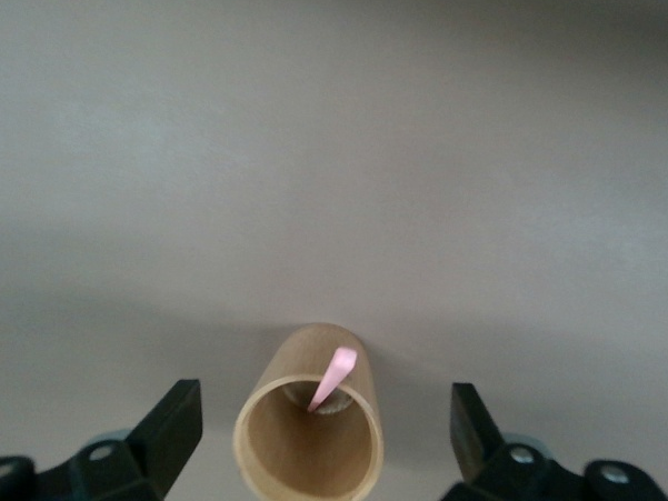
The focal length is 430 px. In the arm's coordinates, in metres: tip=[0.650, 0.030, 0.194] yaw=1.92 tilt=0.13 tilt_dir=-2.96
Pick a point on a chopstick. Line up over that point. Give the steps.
Chopstick: pixel (334, 377)
Going straight down, the gripper lands at: (334, 353)
Offset right in the picture ≈ -0.001 m
Offset up in the picture ≈ -0.014 m
Picture right, in the arm's axes = (cos(yaw), sin(yaw)) = (cos(1.92), sin(1.92)) = (-0.342, 0.940)
Picture up, in the arm's axes = (-sin(yaw), cos(yaw)) = (-0.940, -0.342)
Move = offset right · picture right + offset up · picture up = -0.001 · (-0.342, 0.940) + (-0.014) · (-0.940, -0.342) = (0.014, 0.004) m
Target = tip + move = (0.650, 0.030) + (0.014, 0.004) = (0.664, 0.034) m
Distance to move = √(0.014² + 0.004²) = 0.015 m
Lined up before moving (within 0.02 m)? 0.015 < 0.02, so yes
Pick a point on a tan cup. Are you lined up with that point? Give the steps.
Tan cup: pixel (291, 447)
Going straight down, the gripper lands at: (334, 353)
Offset right in the picture ≈ -0.031 m
Offset up in the picture ≈ -0.080 m
Picture right, in the arm's axes = (cos(yaw), sin(yaw)) = (cos(1.92), sin(1.92)) = (-0.342, 0.940)
Picture up, in the arm's axes = (-sin(yaw), cos(yaw)) = (-0.940, -0.342)
Move = offset right · picture right + offset up · picture up = -0.031 · (-0.342, 0.940) + (-0.080) · (-0.940, -0.342) = (0.086, -0.002) m
Target = tip + move = (0.650, 0.030) + (0.086, -0.002) = (0.736, 0.028) m
Distance to move = √(0.086² + (-0.002)²) = 0.086 m
Lined up (within 0.02 m)? 0.086 ≥ 0.02, so no
